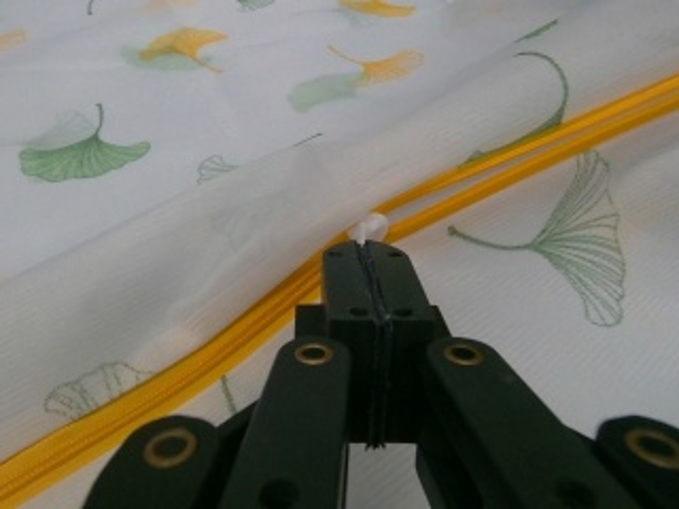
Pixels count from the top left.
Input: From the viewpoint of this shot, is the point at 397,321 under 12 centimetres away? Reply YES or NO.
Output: YES
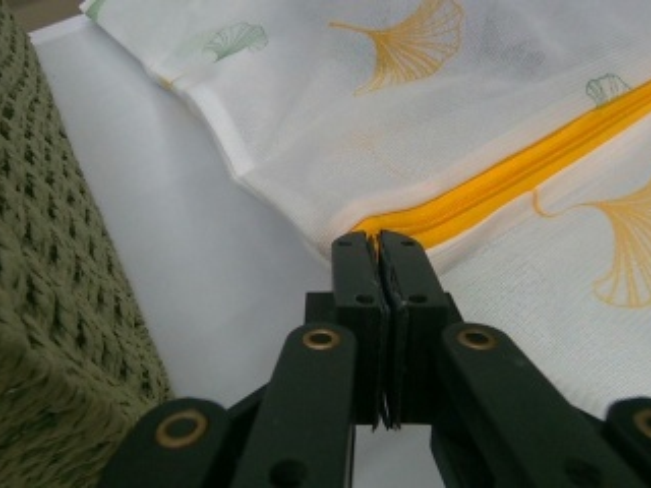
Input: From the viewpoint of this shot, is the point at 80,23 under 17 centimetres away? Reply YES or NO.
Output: NO
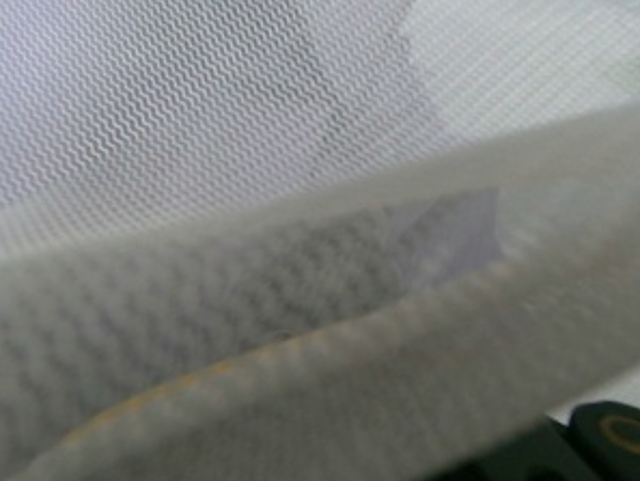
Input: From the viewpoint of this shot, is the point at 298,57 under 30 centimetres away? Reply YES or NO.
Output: YES
